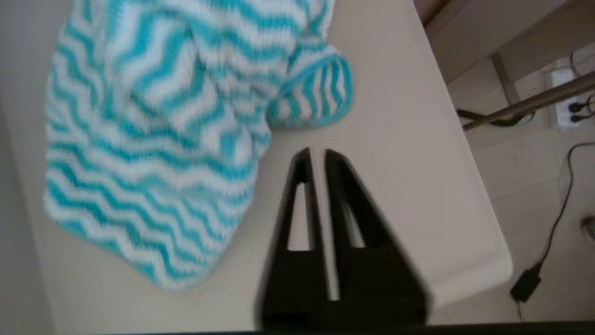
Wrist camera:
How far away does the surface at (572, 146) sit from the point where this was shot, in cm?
112.6 centimetres.
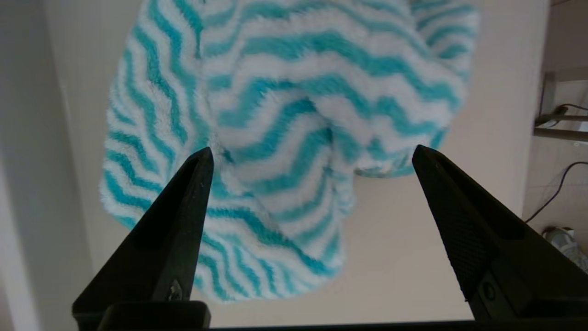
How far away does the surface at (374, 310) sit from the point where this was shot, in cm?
27.1 centimetres.
